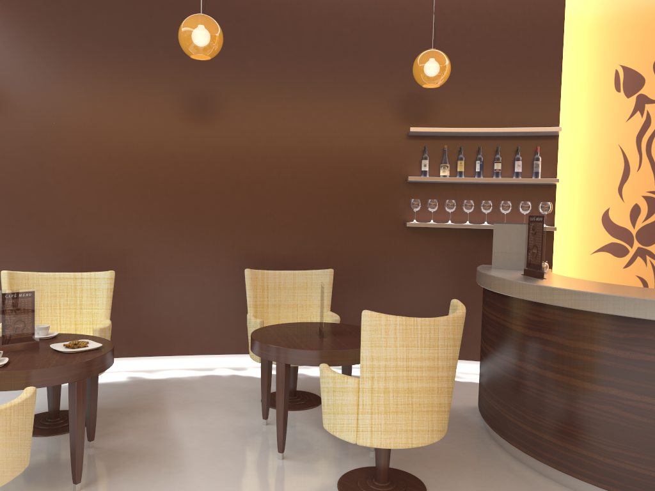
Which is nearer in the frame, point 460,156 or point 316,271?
point 316,271

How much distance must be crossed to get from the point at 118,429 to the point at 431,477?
2.04m

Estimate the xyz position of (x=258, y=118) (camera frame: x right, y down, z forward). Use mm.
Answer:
(-653, -1195, 5337)

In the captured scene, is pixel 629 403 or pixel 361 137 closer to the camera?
pixel 629 403

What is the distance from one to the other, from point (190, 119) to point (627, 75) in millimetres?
4254

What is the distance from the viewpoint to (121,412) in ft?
13.4

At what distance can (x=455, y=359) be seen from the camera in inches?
112

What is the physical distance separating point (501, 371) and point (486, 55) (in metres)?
3.11

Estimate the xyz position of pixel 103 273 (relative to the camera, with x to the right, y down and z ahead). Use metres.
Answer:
(-1.60, 0.20, 4.06)

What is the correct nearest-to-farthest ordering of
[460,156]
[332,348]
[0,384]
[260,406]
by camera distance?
[0,384], [332,348], [260,406], [460,156]

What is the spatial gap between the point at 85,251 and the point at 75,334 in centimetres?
175

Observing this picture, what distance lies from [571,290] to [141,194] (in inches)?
148

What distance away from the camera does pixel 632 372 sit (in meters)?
2.80

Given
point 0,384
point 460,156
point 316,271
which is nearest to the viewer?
point 0,384

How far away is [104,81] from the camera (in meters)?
5.01

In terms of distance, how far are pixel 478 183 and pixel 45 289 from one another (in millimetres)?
3764

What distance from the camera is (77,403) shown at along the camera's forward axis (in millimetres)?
2860

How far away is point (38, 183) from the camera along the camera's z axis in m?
4.90

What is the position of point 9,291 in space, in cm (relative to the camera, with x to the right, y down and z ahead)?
(-169, 25, 301)

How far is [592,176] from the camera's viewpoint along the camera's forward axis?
574 cm

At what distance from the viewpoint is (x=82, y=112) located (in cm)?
497

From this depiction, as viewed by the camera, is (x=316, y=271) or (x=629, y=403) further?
(x=316, y=271)

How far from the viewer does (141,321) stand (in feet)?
17.1
